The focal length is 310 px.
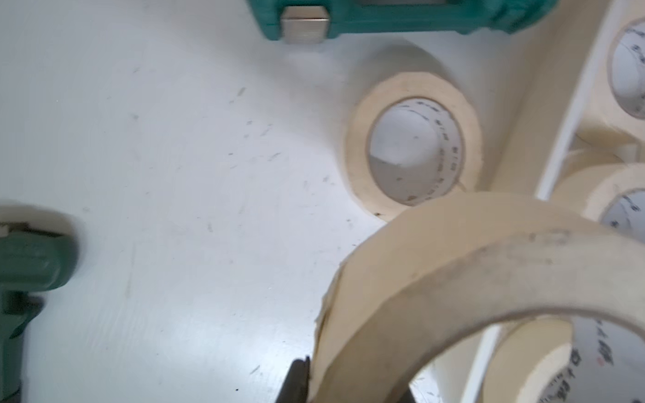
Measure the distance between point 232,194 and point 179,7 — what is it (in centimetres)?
14.2

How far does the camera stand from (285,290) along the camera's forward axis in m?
0.269

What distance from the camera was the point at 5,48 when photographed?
24.2cm

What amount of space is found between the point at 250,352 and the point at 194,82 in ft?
0.702

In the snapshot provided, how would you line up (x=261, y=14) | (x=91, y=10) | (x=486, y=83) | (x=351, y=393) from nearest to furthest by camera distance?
1. (x=351, y=393)
2. (x=261, y=14)
3. (x=91, y=10)
4. (x=486, y=83)

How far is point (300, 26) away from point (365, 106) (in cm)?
7.0

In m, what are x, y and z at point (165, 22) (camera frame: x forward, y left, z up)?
(0.249, 0.120, 0.130)

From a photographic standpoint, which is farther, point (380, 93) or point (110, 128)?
point (110, 128)

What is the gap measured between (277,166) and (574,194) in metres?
0.233

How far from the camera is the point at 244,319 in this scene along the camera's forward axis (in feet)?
0.879

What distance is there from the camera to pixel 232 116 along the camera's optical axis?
257 millimetres

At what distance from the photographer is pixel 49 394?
25.9cm

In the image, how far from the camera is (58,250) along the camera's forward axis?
0.235m

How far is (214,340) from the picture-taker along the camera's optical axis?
267mm

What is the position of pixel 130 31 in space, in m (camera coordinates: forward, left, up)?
(0.248, 0.145, 0.122)

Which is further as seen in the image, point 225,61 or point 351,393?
point 225,61

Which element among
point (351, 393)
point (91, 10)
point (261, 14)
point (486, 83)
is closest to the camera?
point (351, 393)

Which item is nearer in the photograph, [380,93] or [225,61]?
[380,93]

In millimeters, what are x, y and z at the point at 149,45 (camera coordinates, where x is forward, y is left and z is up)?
(249, 132, 113)

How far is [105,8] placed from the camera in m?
0.245

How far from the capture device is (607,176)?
21.0 cm

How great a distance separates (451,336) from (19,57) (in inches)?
13.02

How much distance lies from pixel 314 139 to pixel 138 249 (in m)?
0.164
